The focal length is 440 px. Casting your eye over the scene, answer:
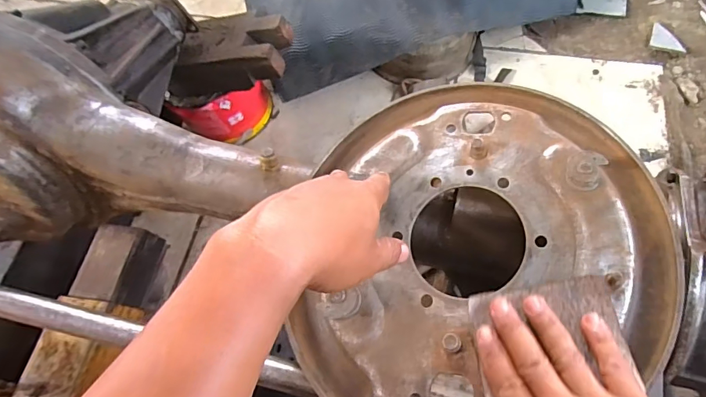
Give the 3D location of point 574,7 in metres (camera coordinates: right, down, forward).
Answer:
(0.421, -0.362, 0.757)

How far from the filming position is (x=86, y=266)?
24.68 inches

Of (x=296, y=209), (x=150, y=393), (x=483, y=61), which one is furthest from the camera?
(x=483, y=61)

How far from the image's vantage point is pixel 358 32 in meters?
0.74

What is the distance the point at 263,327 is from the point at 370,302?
13.7 cm

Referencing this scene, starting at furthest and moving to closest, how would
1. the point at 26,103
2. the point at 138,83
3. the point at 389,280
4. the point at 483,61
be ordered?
the point at 483,61 > the point at 138,83 > the point at 26,103 > the point at 389,280

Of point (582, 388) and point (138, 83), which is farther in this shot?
point (138, 83)

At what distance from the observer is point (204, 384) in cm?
21.2

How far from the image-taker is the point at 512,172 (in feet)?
1.17

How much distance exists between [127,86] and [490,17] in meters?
0.56

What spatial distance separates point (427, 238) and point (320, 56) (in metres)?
0.46

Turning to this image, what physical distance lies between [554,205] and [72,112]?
1.442ft

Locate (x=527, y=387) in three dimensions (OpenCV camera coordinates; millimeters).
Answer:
(112, 119, 276)

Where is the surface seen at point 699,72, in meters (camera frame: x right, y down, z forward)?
(0.664, -0.239, 0.737)

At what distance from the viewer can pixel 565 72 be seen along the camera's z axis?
2.570 feet

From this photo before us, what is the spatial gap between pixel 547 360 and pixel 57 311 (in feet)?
1.24

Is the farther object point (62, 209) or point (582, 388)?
point (62, 209)

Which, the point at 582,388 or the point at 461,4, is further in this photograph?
the point at 461,4

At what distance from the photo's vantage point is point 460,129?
38.7cm

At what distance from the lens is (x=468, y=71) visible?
0.82 metres

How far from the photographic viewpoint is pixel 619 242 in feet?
1.00

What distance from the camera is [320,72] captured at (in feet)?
2.46

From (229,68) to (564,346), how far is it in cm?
55.0
